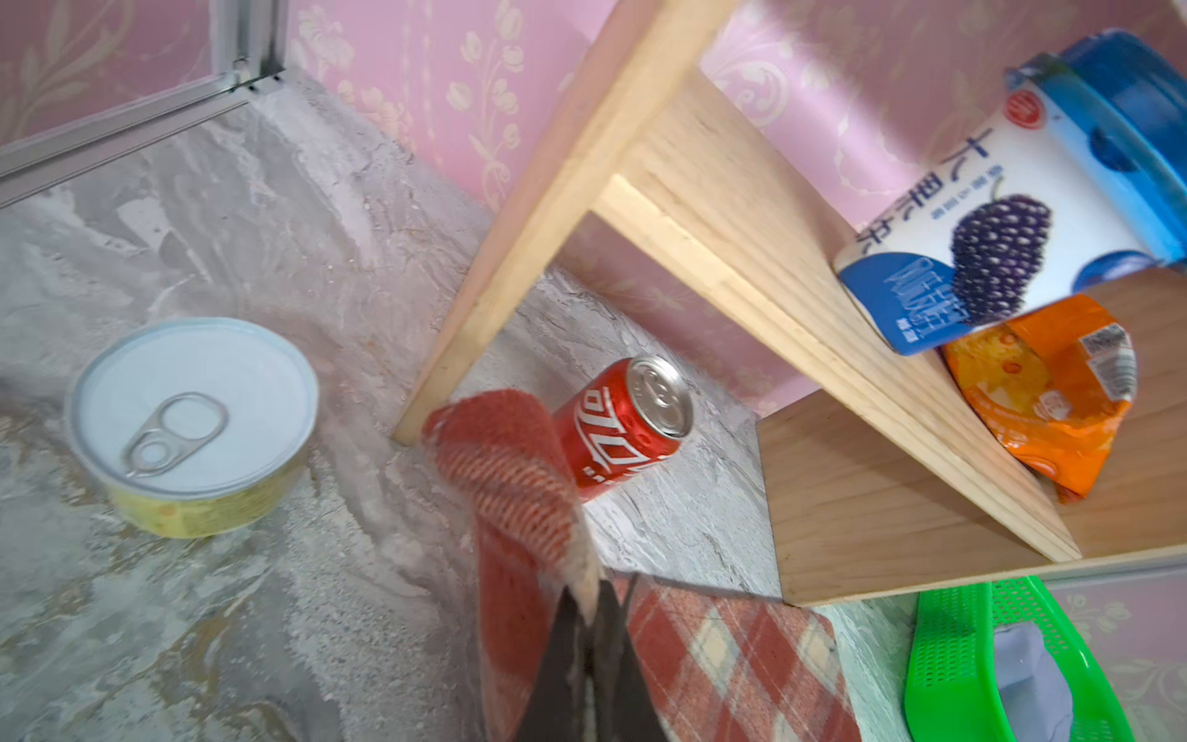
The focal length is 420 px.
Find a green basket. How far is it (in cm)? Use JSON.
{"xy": [954, 702], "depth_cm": 38.7}
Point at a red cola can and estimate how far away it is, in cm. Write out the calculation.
Pixel: (624, 423)
Endpoints: (599, 374), (648, 467)
Apparent size = √((648 − 599)² + (467 − 374)²) = 105 px
Physical size ≈ 6.0 cm
Distance = focal length × physical size / apparent size = 420 × 6.0 / 105 = 24.0 cm
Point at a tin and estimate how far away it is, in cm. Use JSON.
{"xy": [191, 405], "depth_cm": 16.6}
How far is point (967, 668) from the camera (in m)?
0.40
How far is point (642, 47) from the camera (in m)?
0.10
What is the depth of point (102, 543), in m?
0.18
